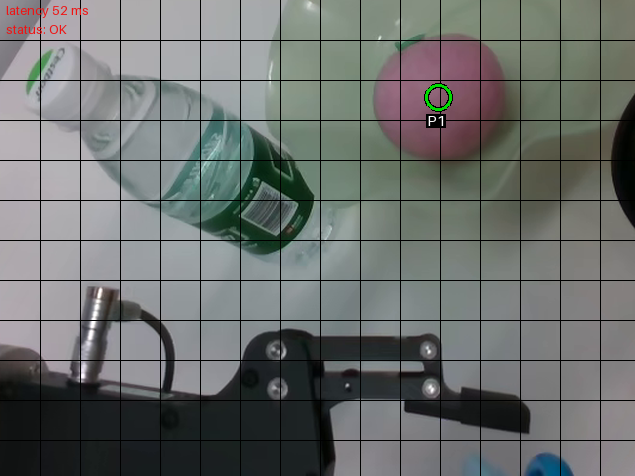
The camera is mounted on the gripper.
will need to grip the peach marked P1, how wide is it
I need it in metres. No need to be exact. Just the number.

0.06

